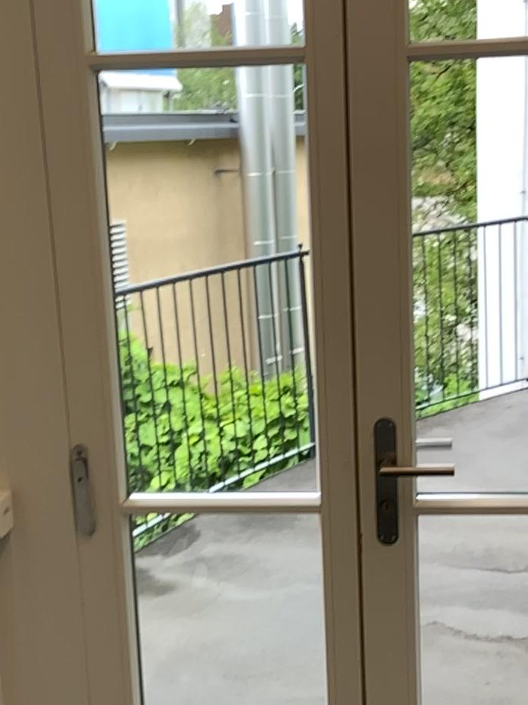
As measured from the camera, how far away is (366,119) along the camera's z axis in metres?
2.06

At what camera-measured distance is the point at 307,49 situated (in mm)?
2072

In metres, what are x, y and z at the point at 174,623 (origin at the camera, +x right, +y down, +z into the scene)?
(-0.27, 0.83, 3.79)

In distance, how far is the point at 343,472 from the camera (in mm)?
2166

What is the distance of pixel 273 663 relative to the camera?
12.0 ft

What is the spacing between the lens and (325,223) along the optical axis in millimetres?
2087

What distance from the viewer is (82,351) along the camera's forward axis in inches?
86.4

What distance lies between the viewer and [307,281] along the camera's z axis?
6.95 feet

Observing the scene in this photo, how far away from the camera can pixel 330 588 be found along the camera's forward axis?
2.21 meters

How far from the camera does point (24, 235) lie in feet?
7.10
